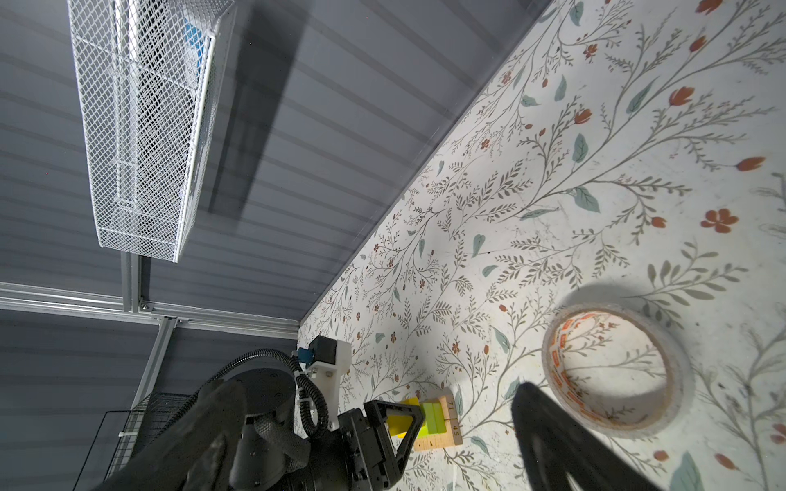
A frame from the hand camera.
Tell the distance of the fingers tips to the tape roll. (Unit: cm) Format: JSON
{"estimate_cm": 23.9}
